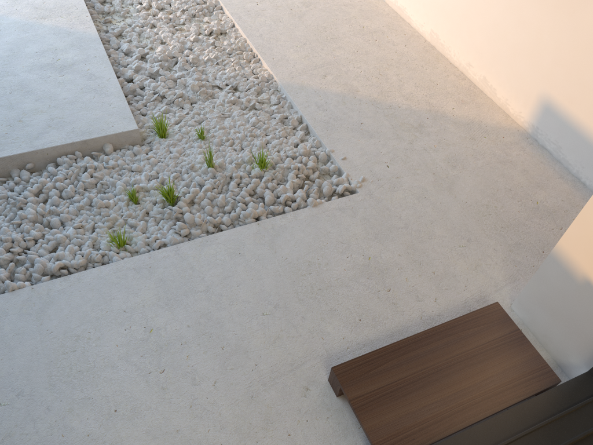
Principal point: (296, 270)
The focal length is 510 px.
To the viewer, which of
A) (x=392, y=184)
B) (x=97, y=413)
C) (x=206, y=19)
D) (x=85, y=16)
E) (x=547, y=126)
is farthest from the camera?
(x=206, y=19)

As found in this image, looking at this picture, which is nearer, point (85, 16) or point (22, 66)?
point (22, 66)

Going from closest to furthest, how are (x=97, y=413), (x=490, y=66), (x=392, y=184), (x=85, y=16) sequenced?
(x=97, y=413) → (x=392, y=184) → (x=490, y=66) → (x=85, y=16)

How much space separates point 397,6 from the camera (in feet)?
11.2

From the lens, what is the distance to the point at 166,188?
2.29 m

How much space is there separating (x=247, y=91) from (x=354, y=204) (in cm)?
101

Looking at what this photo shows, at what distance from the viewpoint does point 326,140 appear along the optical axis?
2572mm

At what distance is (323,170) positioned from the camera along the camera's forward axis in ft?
8.11

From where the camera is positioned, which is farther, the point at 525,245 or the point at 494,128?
the point at 494,128

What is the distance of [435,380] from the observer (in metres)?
1.70

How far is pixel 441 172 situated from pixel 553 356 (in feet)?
3.35

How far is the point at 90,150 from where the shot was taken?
7.91 feet

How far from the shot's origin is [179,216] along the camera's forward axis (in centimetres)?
220

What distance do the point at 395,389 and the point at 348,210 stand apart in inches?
35.7

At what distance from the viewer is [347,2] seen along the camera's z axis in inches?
137

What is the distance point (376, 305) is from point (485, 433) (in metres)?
0.62

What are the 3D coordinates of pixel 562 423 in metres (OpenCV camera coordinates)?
(0.82, 0.47, 1.59)

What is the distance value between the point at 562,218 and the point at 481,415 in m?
1.19

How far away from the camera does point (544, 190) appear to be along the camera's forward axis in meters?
2.46

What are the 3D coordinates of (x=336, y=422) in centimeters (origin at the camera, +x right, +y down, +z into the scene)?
(13, 50, 169)

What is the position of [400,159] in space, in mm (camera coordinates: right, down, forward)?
(513, -552, 2525)

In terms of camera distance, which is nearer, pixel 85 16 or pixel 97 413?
pixel 97 413

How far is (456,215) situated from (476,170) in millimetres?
353
